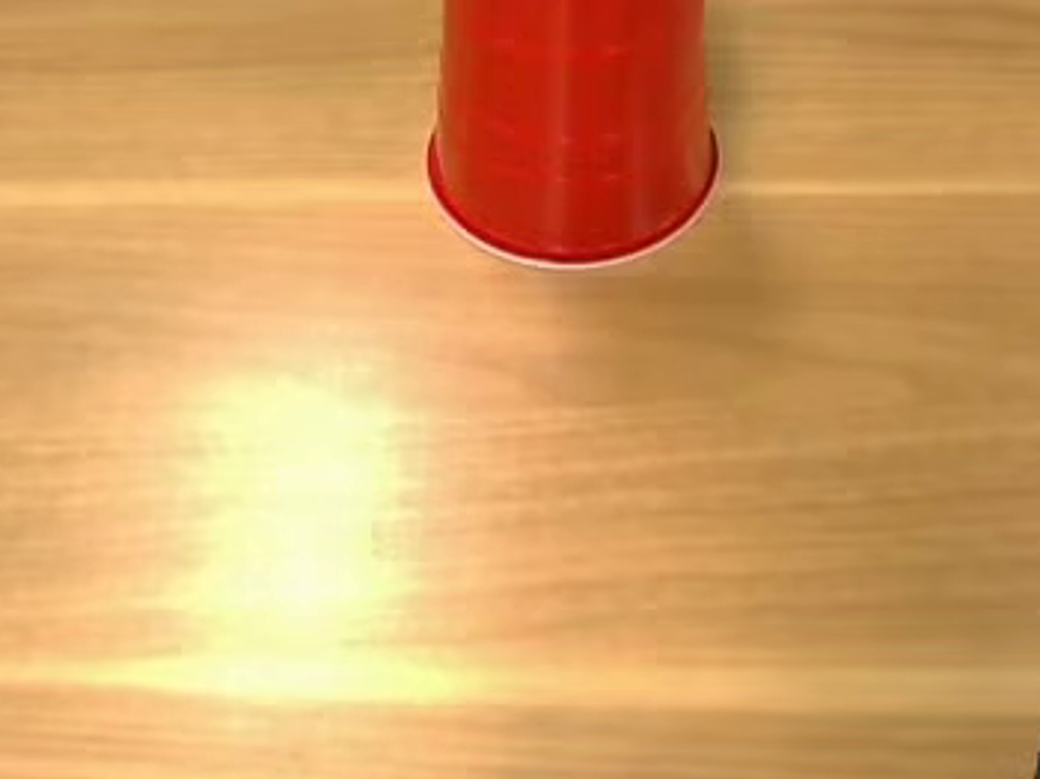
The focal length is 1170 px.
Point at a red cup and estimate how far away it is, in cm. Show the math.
Position in the image: (574, 150)
Edge pixels: (447, 17), (702, 17)
Span in the image = 702 - 447 = 255 px
Actual span ≈ 7.0 cm
Distance from the camera = focal length * actual span / span in the image = 1170 * 7.0 / 255 = 32.1 cm
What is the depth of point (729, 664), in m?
0.284
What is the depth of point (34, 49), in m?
0.432
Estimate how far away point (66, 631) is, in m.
0.298
